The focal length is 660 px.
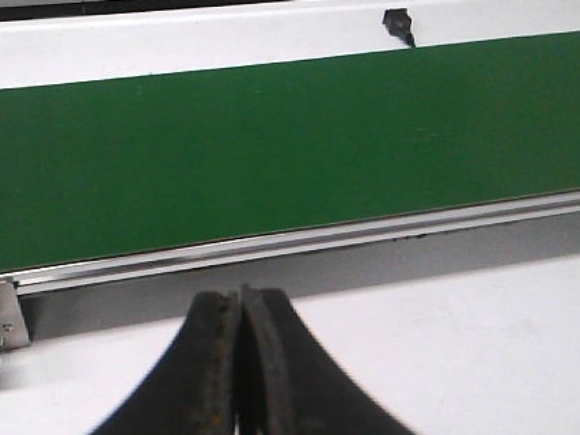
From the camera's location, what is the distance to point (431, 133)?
0.438m

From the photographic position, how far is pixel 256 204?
388mm

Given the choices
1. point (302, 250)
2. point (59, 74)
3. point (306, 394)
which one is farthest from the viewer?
point (59, 74)

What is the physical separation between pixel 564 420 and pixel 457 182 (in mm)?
146

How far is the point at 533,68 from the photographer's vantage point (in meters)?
0.488

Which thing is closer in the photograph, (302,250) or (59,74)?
(302,250)

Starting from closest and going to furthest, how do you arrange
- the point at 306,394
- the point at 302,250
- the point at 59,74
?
1. the point at 306,394
2. the point at 302,250
3. the point at 59,74

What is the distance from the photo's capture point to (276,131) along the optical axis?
0.427 m

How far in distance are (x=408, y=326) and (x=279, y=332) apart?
338mm

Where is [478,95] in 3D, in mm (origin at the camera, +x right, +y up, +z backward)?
(128, 83, -465)

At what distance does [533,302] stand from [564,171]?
8.7cm

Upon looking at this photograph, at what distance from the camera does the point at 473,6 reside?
2.189 ft

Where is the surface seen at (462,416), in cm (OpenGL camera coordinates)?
(9.7, -11.2, -39.5)

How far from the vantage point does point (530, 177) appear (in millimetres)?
420

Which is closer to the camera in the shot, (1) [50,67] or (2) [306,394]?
(2) [306,394]

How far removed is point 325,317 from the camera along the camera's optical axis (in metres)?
0.427

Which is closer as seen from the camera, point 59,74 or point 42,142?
point 42,142

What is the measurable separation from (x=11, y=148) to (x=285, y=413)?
14.36 inches

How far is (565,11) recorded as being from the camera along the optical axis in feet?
2.209

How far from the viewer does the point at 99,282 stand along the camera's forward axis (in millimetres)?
362

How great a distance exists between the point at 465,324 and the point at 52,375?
0.829 ft

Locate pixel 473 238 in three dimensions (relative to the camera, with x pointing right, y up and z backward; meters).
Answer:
(0.127, -0.014, -0.479)

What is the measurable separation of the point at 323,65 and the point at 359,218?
0.138 meters
